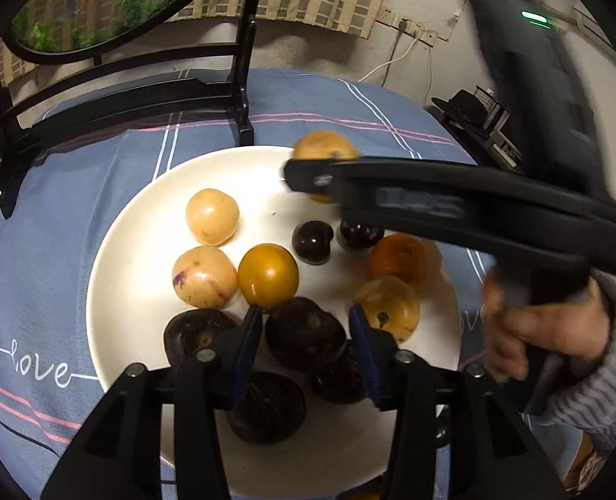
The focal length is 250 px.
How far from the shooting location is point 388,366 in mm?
74

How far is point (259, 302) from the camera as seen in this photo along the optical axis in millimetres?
133

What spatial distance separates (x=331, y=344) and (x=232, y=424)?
6.7 centimetres

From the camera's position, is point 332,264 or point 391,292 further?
point 332,264

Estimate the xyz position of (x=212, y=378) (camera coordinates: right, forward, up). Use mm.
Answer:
(-30, 67, -41)

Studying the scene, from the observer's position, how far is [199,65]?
64.0 cm

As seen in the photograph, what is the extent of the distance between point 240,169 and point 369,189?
0.512ft

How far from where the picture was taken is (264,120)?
11.01 inches

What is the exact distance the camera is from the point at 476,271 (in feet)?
0.734

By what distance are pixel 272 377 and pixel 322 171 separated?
0.110m

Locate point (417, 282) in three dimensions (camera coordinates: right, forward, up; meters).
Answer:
(0.078, 0.163, -0.023)

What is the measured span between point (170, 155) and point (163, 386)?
0.237m

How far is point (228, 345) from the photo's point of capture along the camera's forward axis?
3.28 inches

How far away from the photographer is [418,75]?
2.801ft

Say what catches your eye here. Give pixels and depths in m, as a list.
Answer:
- dark fruit [304, 333]: 0.104 m
- plate [116, 273]: 0.122 m

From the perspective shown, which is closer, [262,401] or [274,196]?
[262,401]

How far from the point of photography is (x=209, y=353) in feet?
0.244

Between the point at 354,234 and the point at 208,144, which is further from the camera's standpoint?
the point at 208,144
